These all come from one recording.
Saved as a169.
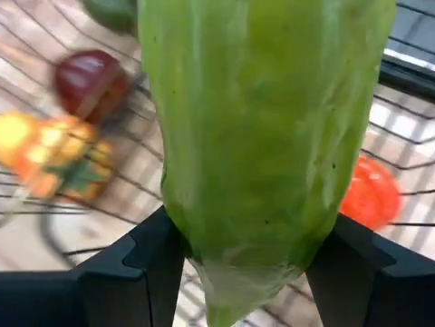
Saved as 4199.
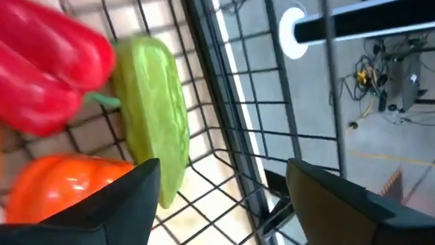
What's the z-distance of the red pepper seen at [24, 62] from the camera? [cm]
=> The depth is 12 cm.
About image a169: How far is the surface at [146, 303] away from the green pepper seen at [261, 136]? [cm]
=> About 4 cm.
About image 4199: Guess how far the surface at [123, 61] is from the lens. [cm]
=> It's roughly 16 cm from the lens.
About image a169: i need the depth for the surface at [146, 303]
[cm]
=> The surface at [146, 303] sits about 6 cm away.
